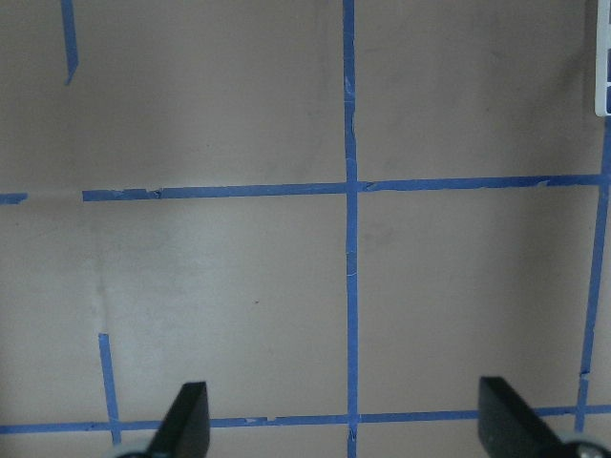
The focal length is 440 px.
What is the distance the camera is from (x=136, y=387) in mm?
451

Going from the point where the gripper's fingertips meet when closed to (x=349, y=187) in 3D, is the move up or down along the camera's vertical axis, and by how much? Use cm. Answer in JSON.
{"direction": "up", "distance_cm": 9.6}

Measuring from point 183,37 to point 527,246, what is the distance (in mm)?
371

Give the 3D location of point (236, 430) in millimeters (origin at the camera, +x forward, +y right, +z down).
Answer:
(462, -74, 210)

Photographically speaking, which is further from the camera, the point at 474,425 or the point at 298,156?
the point at 474,425

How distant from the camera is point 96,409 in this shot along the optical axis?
45.6cm

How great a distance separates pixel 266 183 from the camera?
0.41 meters

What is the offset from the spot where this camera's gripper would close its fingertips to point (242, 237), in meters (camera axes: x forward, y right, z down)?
(0.262, -0.074, -0.050)

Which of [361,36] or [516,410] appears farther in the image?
[361,36]

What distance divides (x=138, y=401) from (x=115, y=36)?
35.1cm

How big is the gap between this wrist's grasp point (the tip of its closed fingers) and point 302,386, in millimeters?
311

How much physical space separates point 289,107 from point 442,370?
11.85 inches

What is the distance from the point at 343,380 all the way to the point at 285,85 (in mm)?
293

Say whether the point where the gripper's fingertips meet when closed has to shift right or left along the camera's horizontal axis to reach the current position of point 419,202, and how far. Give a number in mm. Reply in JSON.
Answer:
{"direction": "right", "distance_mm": 94}

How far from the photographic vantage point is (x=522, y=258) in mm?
429

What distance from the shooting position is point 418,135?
0.41 meters

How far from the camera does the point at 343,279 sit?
432 mm

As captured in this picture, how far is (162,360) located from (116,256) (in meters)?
0.11

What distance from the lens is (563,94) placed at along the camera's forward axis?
40.0cm

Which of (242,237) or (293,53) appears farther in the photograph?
(242,237)

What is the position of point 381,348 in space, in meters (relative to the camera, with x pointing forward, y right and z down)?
(0.446, 0.074, 0.120)

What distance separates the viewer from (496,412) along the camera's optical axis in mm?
131

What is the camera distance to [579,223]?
16.67 inches

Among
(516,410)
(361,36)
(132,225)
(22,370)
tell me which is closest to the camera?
(516,410)

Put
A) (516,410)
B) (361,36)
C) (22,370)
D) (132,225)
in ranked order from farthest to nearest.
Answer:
(22,370), (132,225), (361,36), (516,410)

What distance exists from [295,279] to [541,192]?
24.7 centimetres

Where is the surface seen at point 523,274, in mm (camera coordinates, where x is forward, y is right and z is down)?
(433, 211, 44)
